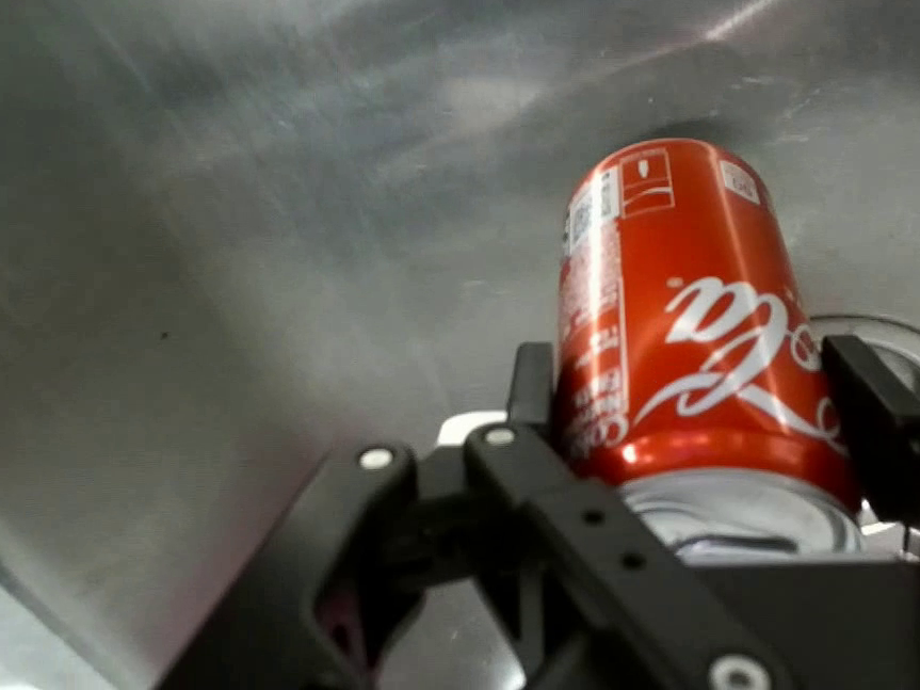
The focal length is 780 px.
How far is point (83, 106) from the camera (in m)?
0.188
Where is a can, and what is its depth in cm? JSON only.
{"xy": [695, 411], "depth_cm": 11.9}
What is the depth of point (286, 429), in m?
0.251
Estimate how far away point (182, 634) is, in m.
0.196
